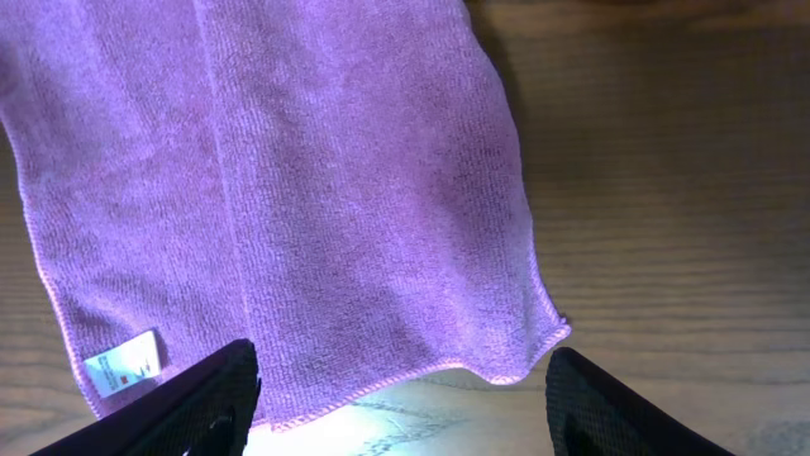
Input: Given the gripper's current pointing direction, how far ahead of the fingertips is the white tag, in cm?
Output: 8.0 centimetres
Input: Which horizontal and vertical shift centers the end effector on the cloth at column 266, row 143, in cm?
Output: left 6.1 centimetres; up 2.9 centimetres
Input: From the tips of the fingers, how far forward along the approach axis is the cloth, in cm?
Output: 10.9 centimetres
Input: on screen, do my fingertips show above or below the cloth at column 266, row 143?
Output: below
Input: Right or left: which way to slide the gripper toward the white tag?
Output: left
